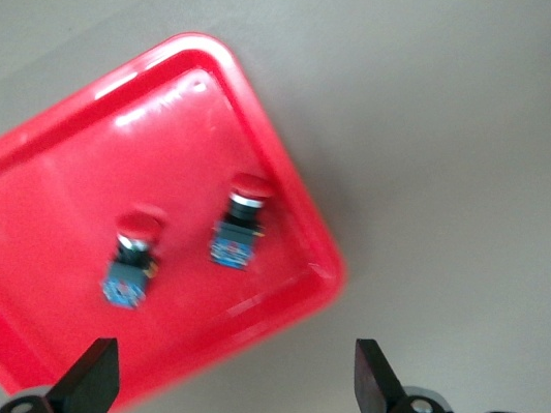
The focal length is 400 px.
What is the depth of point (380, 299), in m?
0.413
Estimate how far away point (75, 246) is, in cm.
37.6
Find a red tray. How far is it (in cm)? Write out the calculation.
Position in the image: (160, 134)
Edges: (45, 111), (187, 374)
Apparent size = √((187 - 45)² + (374 - 111)²) = 299 px
True size ≈ 27.2 cm
Depth = focal length × true size / apparent size = 400 × 27.2 / 299 = 36.4 cm
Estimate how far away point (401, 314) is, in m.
0.419
